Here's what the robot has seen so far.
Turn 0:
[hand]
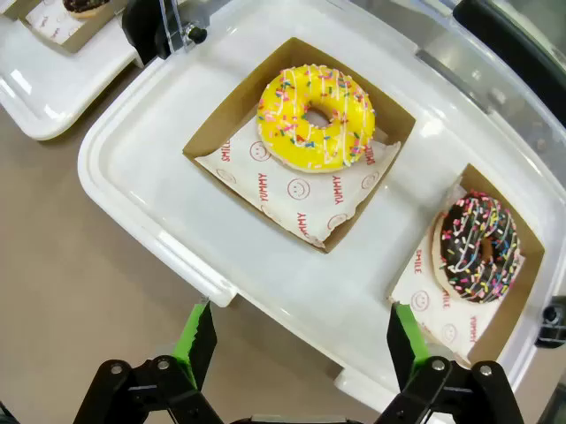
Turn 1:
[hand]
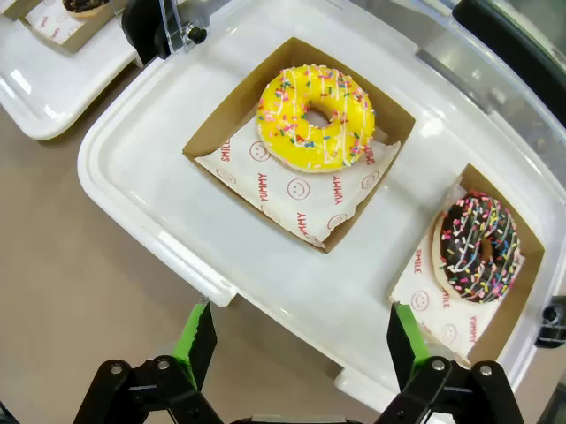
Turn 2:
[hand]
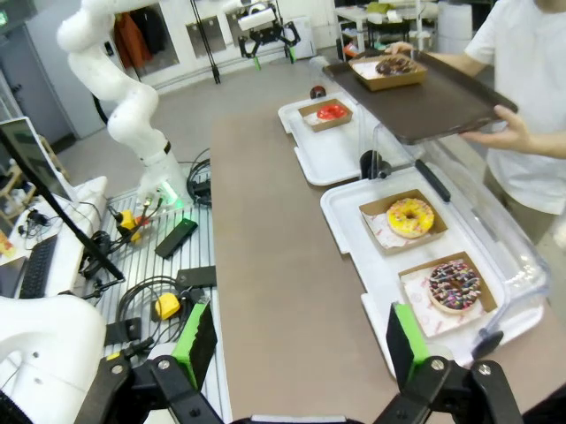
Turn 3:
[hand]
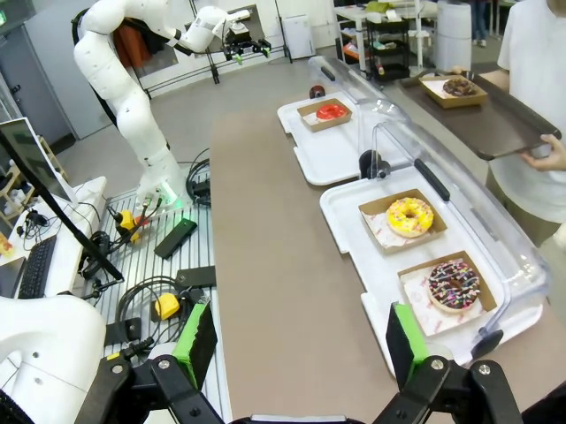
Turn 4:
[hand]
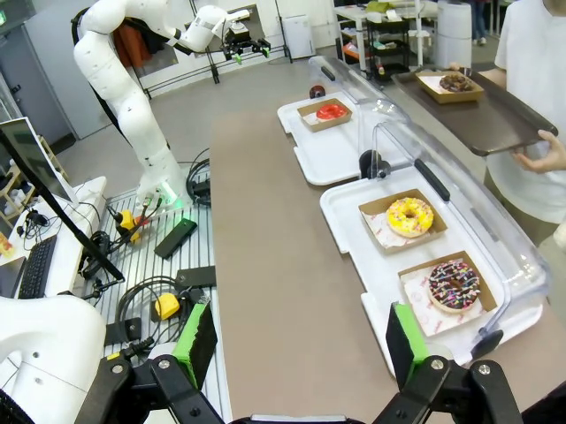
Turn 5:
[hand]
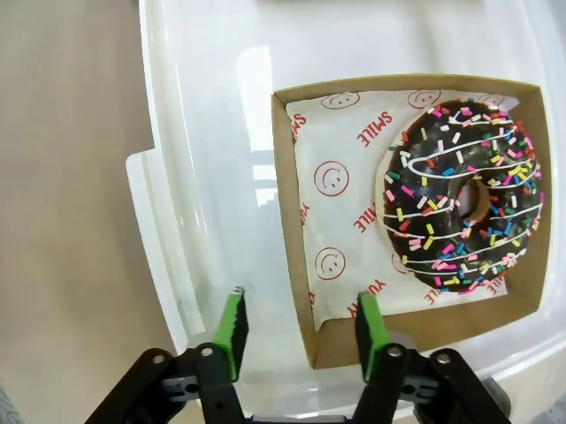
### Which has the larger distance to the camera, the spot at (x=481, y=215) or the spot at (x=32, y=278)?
The spot at (x=32, y=278) sits farther back.

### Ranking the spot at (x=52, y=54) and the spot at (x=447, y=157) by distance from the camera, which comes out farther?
The spot at (x=52, y=54) is more distant.

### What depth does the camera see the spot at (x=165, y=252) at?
Around 15 cm.

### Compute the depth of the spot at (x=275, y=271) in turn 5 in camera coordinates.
I'd say 17 cm.

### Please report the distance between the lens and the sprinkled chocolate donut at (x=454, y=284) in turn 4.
Roughly 48 cm from the viewpoint.

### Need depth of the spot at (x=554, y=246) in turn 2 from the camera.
117 cm.

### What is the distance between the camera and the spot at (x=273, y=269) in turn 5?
It's 17 cm away.

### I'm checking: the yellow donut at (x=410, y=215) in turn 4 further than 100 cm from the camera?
No

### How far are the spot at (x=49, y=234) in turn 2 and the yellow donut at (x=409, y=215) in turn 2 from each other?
About 123 cm.

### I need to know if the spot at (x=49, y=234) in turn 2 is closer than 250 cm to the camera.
Yes

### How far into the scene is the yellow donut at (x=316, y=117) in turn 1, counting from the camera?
26 cm.

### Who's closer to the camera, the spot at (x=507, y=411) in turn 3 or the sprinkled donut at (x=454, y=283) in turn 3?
The spot at (x=507, y=411) in turn 3 is nearer.

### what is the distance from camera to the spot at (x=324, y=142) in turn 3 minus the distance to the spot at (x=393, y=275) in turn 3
Close to 33 cm.

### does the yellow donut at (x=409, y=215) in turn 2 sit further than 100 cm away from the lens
No

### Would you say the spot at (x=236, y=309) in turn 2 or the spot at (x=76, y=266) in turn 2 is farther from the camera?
The spot at (x=76, y=266) in turn 2, by depth.

